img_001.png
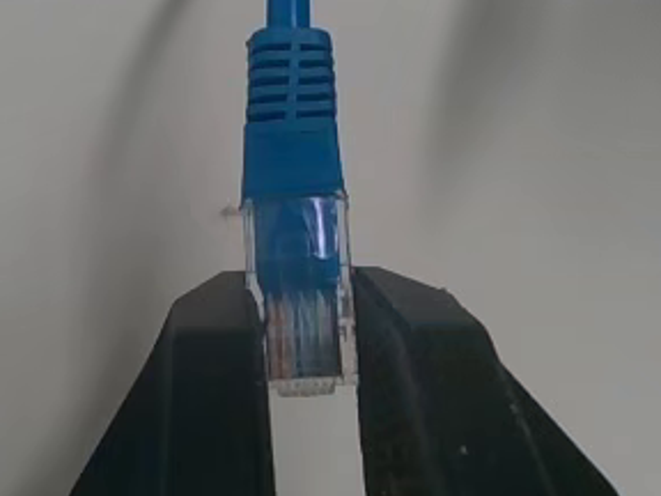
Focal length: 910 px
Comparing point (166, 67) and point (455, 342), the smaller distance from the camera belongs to point (455, 342).
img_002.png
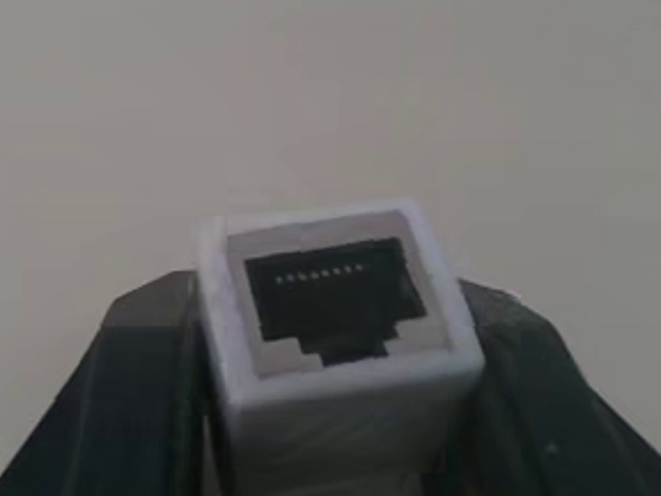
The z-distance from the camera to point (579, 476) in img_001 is seven centimetres.
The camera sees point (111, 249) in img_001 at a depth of sixteen centimetres.
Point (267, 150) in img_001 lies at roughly ten centimetres from the camera.
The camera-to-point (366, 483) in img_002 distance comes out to nine centimetres.
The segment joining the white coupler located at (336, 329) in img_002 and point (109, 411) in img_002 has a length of two centimetres.
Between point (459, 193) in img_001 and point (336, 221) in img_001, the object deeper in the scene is point (459, 193) in img_001.
